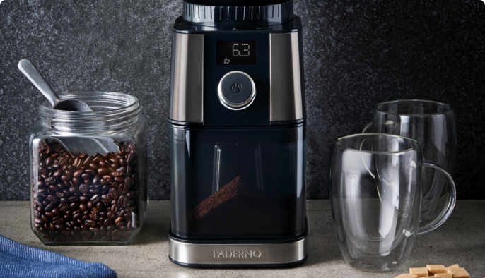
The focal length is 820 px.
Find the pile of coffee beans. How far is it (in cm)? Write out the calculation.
Pixel: (86, 195)
Edges: (32, 195), (138, 192)
Size in pixels = sqrt((138 - 32)^2 + (195 - 192)^2) = 106 px
Real size ≈ 10.5 cm
Depth = focal length * real size / size in pixels = 820 * 10.5 / 106 = 81.2 cm
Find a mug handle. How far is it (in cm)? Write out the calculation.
Pixel: (450, 203)
Edges: (437, 227), (444, 169)
Size in pixels = sqrt((444 - 437)^2 + (227 - 169)^2) = 58 px
Real size ≈ 5.6 cm
Depth = focal length * real size / size in pixels = 820 * 5.6 / 58 = 79.2 cm
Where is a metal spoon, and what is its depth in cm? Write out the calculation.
Pixel: (70, 107)
Edges: (20, 60), (101, 153)
Size in pixels = sqrt((101 - 20)^2 + (153 - 60)^2) = 123 px
Real size ≈ 12.6 cm
Depth = focal length * real size / size in pixels = 820 * 12.6 / 123 = 84.0 cm
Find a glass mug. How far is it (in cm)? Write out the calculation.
Pixel: (378, 198)
Edges: (377, 270), (381, 133)
Size in pixels = sqrt((381 - 377)^2 + (270 - 133)^2) = 137 px
Real size ≈ 12.6 cm
Depth = focal length * real size / size in pixels = 820 * 12.6 / 137 = 75.4 cm
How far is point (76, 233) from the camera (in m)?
0.83
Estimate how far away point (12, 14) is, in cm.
91.1
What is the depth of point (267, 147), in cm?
75.9
